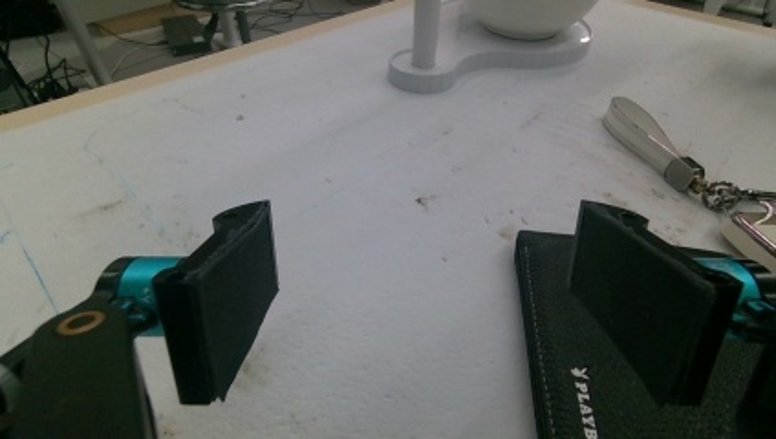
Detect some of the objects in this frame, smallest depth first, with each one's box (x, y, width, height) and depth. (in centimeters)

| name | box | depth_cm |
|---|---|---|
| black leather wallet | [514, 201, 262, 238] | 9.9 |
| silver metal keychain | [604, 97, 172, 176] | 27.3 |
| white stand | [388, 0, 203, 93] | 32.8 |
| white stand | [55, 0, 57, 86] | 138.4 |
| black box | [161, 15, 49, 42] | 189.1 |

